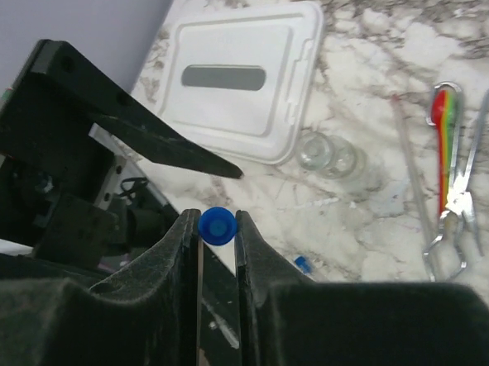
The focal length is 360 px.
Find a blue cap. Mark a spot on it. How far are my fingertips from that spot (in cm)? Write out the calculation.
Where the fingertips would meet: pixel (219, 217), depth ≈ 14.9 cm
Blue cap: pixel (216, 225), depth ≈ 12.2 cm
Ahead = object depth - fingertip depth = 12.2 - 14.9 = -2.7 cm
Right of the fingertips ≈ 0.0 cm
Down from the fingertips ≈ -0.1 cm
Total distance = sqrt(ahead^2 + right^2 + down^2) = sqrt((-2.7)^2 + 0.0^2 + (-0.1)^2) = 2.7 cm
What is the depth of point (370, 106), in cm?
40.4
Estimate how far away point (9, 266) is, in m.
0.158
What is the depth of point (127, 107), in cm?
19.6
